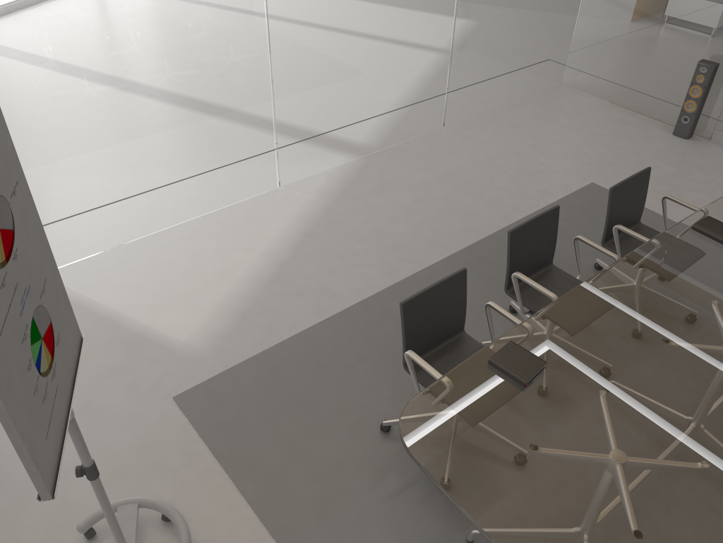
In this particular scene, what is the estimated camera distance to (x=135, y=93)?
13.0 ft

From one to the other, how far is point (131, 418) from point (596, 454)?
2.28 m

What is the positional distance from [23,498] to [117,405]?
61 centimetres

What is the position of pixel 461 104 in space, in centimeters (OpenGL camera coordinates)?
(97, 161, -606)

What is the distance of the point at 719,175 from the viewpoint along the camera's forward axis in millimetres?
5410

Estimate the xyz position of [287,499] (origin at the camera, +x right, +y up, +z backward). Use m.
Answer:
(-0.35, -1.06, -2.91)

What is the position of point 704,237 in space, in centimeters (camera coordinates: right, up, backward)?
(186, 19, -339)

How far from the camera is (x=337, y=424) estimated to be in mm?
3252

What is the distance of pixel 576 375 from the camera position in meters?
2.58

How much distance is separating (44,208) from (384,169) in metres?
2.67

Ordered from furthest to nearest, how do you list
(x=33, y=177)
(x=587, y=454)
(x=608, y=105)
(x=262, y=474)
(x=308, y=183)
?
1. (x=608, y=105)
2. (x=308, y=183)
3. (x=33, y=177)
4. (x=262, y=474)
5. (x=587, y=454)

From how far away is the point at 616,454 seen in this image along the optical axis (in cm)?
228

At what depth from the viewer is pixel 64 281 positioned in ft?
13.6

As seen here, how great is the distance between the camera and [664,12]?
19.1ft

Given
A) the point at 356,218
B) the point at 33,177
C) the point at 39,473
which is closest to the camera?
the point at 39,473

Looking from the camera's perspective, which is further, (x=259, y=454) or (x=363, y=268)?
(x=363, y=268)

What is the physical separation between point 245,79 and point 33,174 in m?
1.53

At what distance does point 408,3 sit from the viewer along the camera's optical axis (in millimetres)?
5018

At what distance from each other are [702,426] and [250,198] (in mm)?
3588

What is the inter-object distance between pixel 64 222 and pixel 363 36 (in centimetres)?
260

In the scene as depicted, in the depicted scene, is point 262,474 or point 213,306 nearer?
point 262,474

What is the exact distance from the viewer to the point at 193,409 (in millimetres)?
3316

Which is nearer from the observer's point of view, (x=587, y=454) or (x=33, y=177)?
(x=587, y=454)
